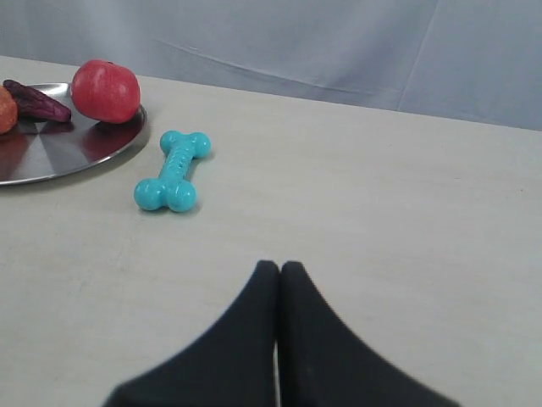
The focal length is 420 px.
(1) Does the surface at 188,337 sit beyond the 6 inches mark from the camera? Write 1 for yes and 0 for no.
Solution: 1
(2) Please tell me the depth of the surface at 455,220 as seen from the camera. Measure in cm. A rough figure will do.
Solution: 44 centimeters.
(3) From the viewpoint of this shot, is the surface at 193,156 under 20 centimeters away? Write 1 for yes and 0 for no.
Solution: 0
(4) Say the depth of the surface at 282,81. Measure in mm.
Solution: 1079 millimeters.
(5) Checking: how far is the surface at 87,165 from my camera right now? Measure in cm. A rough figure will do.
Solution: 46 centimeters.
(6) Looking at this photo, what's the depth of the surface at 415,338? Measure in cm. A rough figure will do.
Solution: 31 centimeters.
